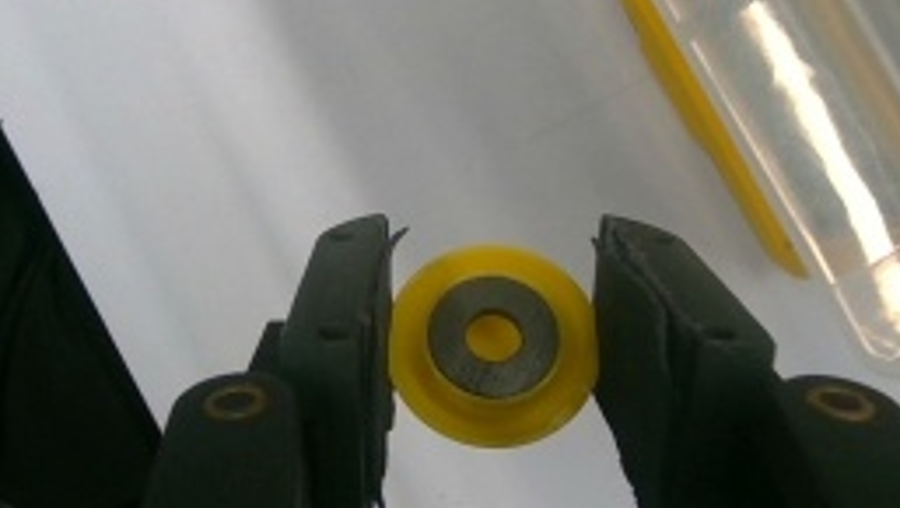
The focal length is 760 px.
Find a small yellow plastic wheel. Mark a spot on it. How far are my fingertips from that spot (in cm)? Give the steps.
Where the fingertips would meet: at (493, 306), depth: about 11.2 cm
Small yellow plastic wheel: at (492, 352), depth: about 9.0 cm
Ahead = object depth - fingertip depth = 9.0 - 11.2 = -2.2 cm
Right of the fingertips: about -0.2 cm
Down from the fingertips: about 0.4 cm
Straight-line distance = sqrt(ahead^2 + right^2 + down^2) = sqrt((-2.2)^2 + (-0.2)^2 + 0.4^2) = 2.2 cm
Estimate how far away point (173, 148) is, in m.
0.35
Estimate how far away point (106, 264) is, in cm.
34.6
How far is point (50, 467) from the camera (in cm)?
39.3
